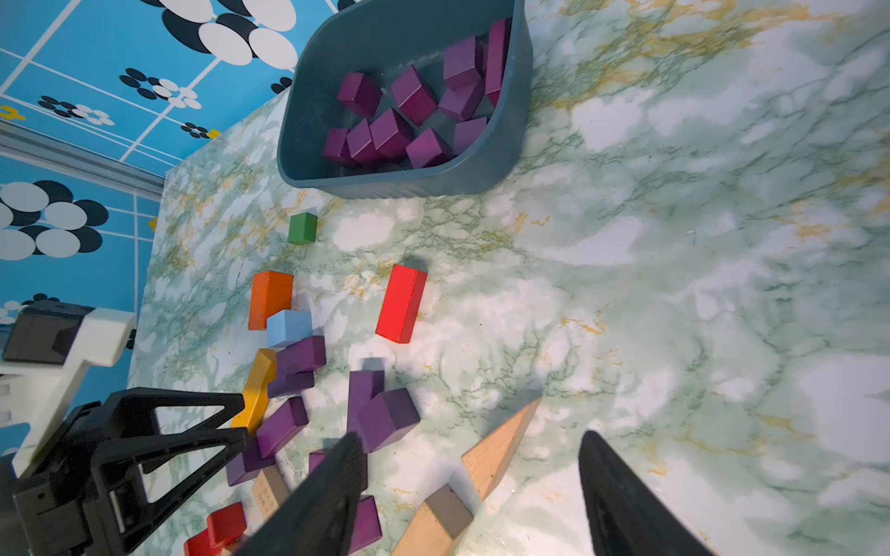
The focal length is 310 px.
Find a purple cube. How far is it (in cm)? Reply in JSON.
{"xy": [415, 101], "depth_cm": 28.6}
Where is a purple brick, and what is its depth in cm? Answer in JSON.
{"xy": [289, 420], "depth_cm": 30.2}
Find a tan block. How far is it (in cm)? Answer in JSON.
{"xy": [443, 518], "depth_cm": 20.3}
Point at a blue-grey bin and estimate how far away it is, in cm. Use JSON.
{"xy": [381, 35], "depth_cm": 30.3}
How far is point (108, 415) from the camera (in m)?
0.232
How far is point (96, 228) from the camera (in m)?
0.566
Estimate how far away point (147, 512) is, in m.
0.206
